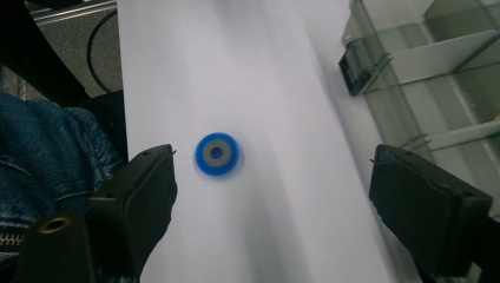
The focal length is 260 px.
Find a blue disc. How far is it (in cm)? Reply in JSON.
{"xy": [217, 150], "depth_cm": 16.6}
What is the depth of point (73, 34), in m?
1.036
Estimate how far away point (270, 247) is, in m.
0.152
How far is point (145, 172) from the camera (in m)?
0.071
